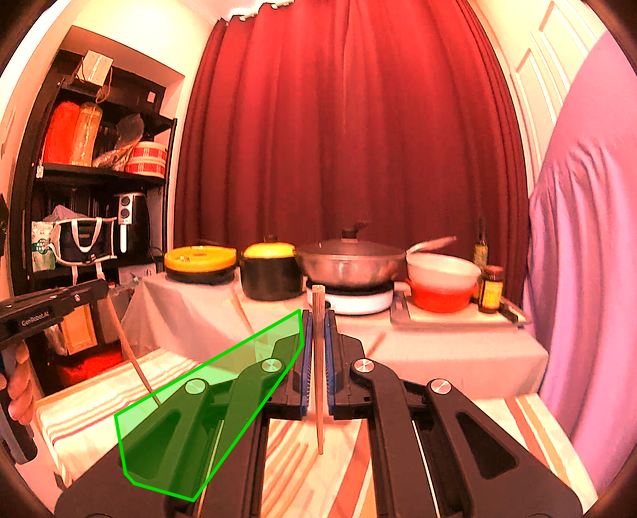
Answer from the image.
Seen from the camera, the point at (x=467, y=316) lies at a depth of 0.556 m.
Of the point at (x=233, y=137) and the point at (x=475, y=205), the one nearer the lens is the point at (x=475, y=205).
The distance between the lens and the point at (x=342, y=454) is 0.294 m.
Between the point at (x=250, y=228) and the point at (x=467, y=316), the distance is 1.001 m.
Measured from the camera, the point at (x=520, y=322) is 0.474 m away.
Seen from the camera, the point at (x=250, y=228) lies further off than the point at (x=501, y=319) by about 0.656 m.
